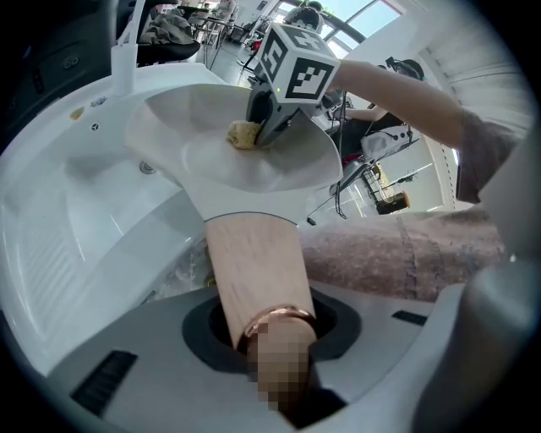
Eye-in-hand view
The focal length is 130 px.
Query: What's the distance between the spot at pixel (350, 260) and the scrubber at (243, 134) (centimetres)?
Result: That's roughly 24.1 centimetres.
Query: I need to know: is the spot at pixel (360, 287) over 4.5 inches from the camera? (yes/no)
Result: No
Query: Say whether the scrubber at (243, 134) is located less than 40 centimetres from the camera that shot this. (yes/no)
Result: Yes
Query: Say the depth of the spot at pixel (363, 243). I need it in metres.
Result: Approximately 0.099 metres.
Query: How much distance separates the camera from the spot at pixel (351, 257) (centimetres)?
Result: Looks like 9.6 centimetres.
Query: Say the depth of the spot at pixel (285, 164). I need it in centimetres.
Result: 24.8 centimetres or so.
